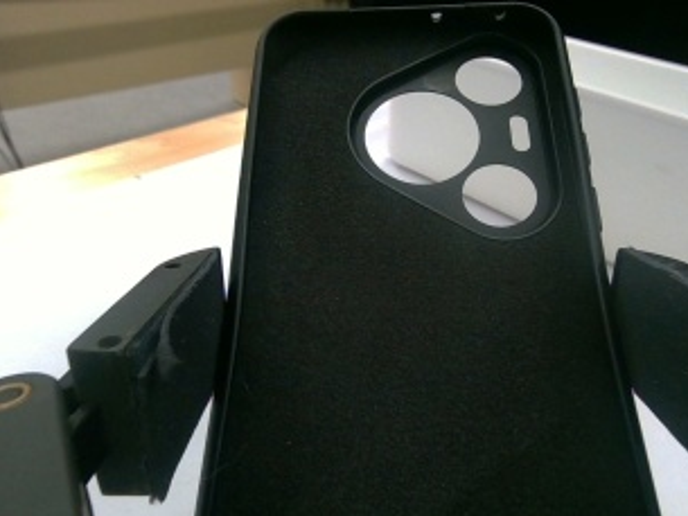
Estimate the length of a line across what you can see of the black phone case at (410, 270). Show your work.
Real size ≈ 7.0 cm
Edge pixels: (232, 270), (604, 272)
Apparent size = √((604 - 232)² + (272 - 270)²) = 372 px
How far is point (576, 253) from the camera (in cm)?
9.3
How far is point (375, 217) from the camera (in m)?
0.099
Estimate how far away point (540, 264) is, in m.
0.092
